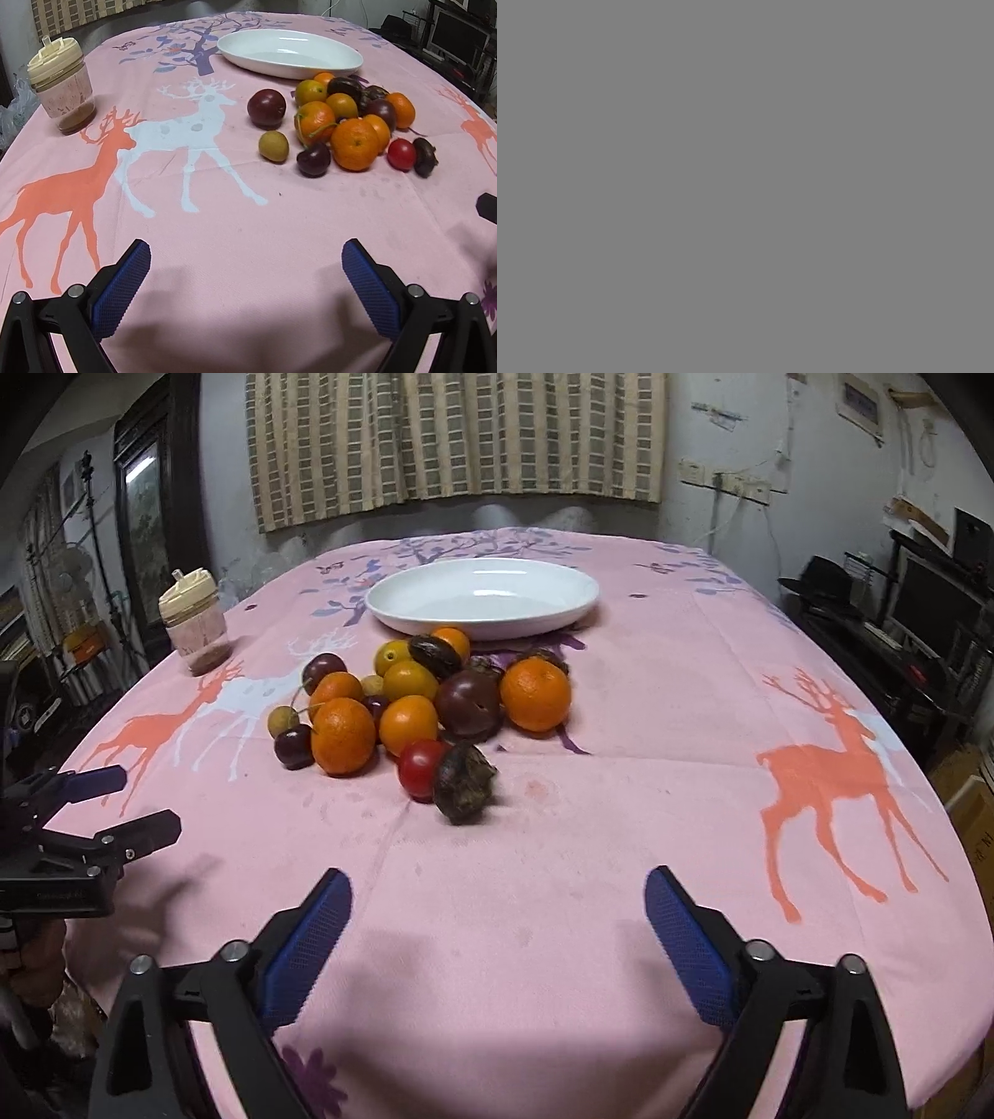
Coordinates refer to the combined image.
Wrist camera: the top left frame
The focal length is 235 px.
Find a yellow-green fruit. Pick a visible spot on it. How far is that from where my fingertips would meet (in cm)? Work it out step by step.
Where the fingertips would meet: at (244, 237), depth ≈ 13.1 cm
Yellow-green fruit: at (273, 147), depth ≈ 19.3 cm
Ahead = object depth − fingertip depth = 19.3 − 13.1 = 6.2 cm
Right of the fingertips ≈ 2.3 cm
Down from the fingertips ≈ -6.0 cm
Total distance = √(ahead² + right² + down²) = √(6.2² + 2.3² + (-6.0)²) = 8.9 cm
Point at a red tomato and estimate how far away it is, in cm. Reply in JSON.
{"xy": [401, 154], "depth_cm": 18.4}
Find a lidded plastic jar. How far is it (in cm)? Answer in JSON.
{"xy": [60, 87], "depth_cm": 20.2}
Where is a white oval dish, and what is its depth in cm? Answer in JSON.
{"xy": [289, 53], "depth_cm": 39.4}
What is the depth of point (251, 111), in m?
0.230
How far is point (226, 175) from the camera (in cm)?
19.2
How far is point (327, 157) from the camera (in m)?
0.182
